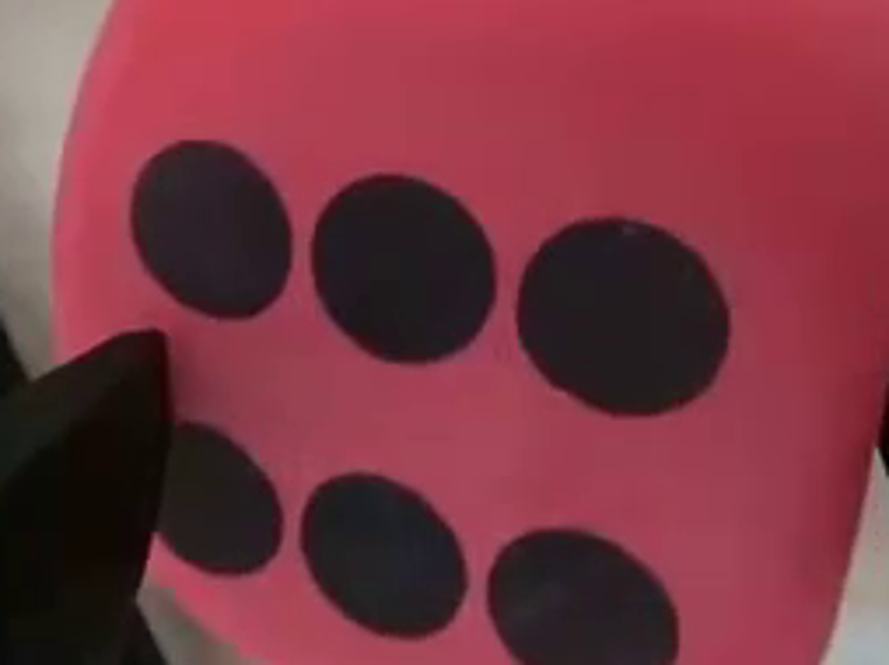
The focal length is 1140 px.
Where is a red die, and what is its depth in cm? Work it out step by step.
Position in the image: (484, 313)
Endpoints: (58, 253), (883, 371)
Size in pixels = sqrt((883 - 58)**2 + (371 - 253)**2) = 833 px
True size ~ 7.6 cm
Depth = focal length * true size / size in pixels = 1140 * 7.6 / 833 = 10.4 cm
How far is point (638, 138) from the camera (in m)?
0.091
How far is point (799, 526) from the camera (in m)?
0.094
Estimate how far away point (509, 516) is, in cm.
10.0
